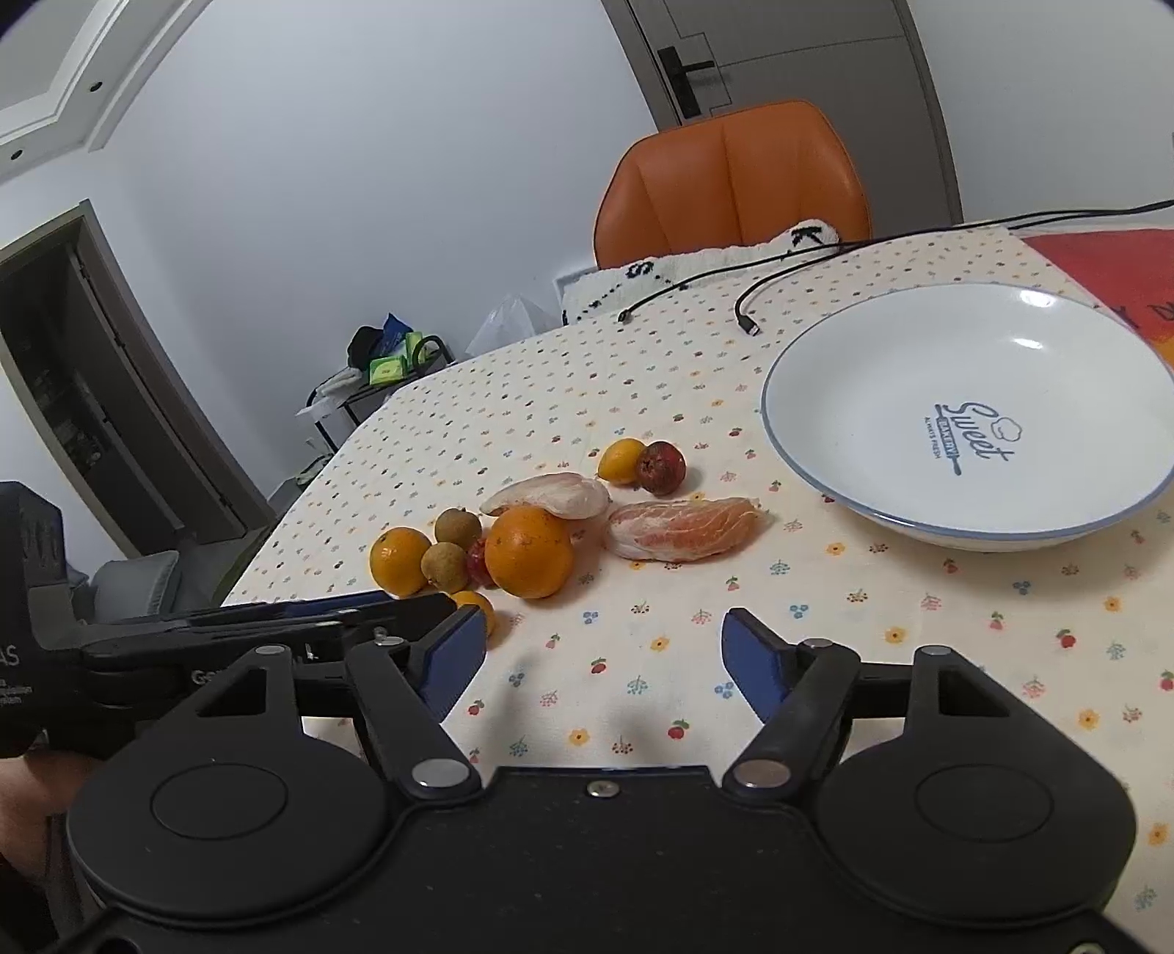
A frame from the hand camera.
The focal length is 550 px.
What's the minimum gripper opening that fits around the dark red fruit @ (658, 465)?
roughly 1.0 inches

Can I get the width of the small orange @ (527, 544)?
roughly 1.6 inches

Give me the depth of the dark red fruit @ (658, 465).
roughly 10.7 inches

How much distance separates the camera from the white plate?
roughly 9.0 inches

